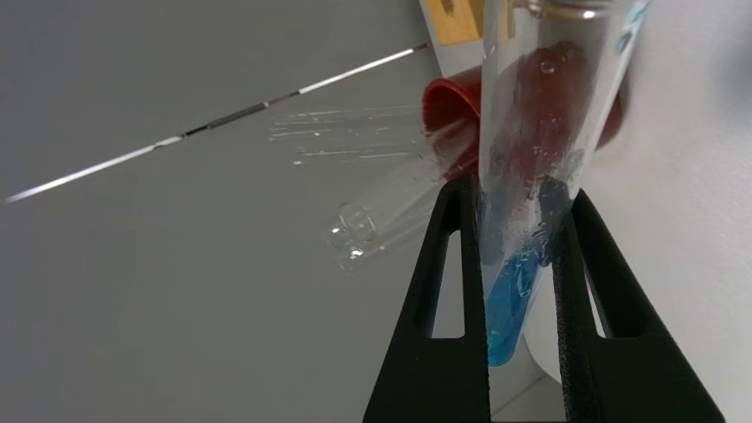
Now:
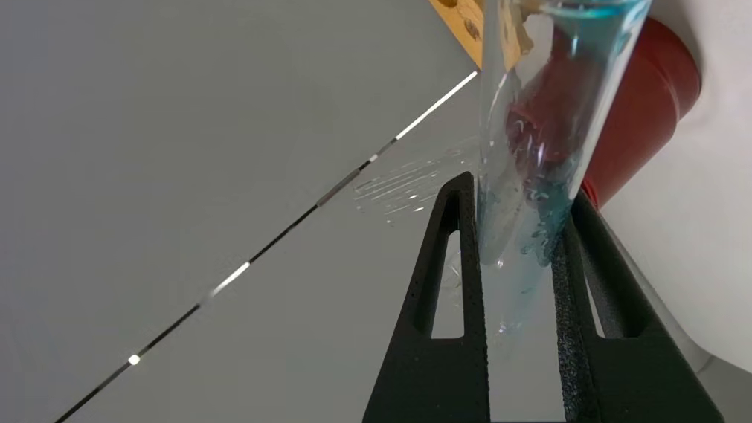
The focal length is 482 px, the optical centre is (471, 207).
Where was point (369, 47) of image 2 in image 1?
out of view
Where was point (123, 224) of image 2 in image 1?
out of view
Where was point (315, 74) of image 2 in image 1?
out of view
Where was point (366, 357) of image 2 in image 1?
[214, 301]
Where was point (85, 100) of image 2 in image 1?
out of view
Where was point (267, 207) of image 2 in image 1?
[148, 110]
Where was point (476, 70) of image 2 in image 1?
[415, 47]
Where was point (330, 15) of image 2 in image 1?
out of view
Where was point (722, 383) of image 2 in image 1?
[545, 400]
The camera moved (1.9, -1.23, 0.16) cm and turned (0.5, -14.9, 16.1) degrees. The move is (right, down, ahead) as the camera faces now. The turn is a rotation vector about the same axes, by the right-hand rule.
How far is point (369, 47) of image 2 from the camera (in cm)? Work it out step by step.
Match in image 1: out of view, so can't triangulate
Estimated depth ≈ 40.2 cm
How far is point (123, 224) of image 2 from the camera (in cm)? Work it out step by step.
Match in image 1: out of view, so can't triangulate
Estimated depth ≈ 36.1 cm
